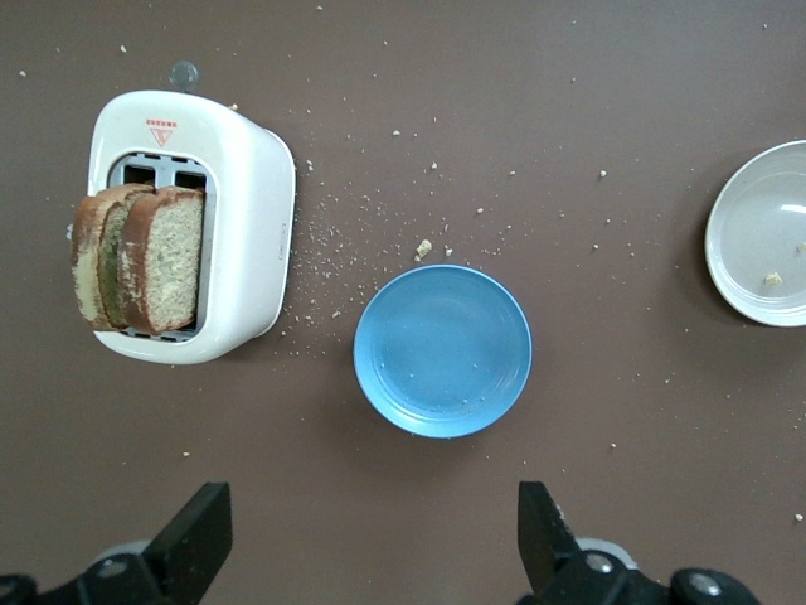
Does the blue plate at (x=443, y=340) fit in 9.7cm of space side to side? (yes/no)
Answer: no
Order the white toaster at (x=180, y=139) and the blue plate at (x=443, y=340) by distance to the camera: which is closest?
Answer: white toaster
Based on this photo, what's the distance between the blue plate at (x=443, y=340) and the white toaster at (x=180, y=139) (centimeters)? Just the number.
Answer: 33
